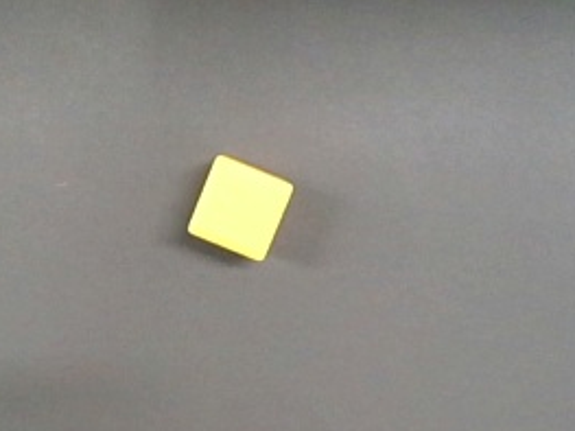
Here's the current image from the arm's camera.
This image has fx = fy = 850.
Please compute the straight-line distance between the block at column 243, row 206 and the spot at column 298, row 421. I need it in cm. Looks like 16.3 centimetres.
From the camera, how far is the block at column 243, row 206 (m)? 0.516 metres, roughly.
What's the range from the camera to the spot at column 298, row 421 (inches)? 22.7 inches or so.
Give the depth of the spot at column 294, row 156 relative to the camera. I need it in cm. Its depth is about 56.5 centimetres.
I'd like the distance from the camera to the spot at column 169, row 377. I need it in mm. 571 millimetres from the camera.
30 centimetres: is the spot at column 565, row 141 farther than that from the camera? yep
